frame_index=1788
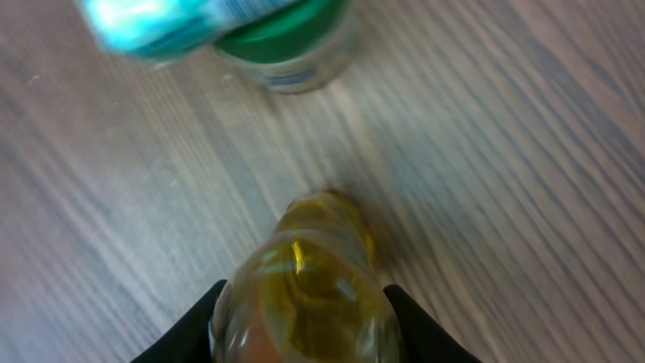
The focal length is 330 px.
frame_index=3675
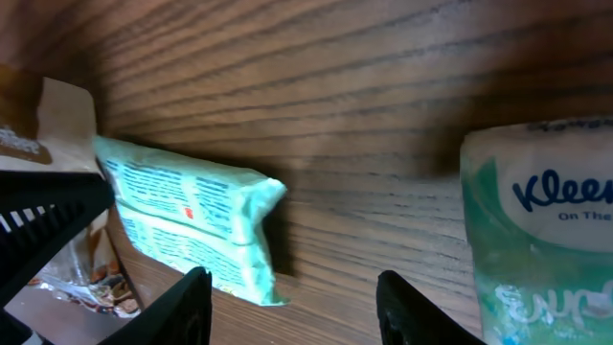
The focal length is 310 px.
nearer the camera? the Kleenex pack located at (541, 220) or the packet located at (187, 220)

The Kleenex pack.

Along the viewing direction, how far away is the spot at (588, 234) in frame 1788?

17.1 cm.

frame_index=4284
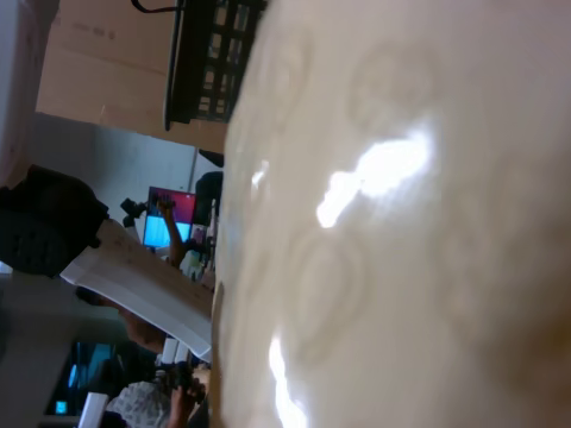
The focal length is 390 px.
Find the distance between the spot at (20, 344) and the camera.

300.5 cm.

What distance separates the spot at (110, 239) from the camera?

39.6 cm.

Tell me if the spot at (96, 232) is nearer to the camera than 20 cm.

No.

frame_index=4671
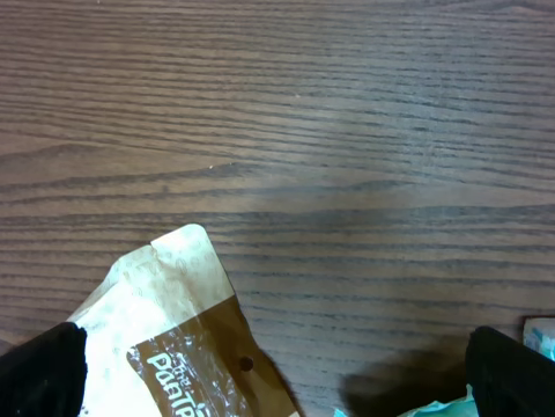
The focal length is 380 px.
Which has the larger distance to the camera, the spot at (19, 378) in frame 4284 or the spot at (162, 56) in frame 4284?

The spot at (19, 378) in frame 4284.

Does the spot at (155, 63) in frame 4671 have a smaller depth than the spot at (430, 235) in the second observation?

No.

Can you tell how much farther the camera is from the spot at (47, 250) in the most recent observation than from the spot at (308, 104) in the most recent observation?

4.0 cm.

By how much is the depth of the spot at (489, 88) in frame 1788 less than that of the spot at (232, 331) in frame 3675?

5.7 cm.

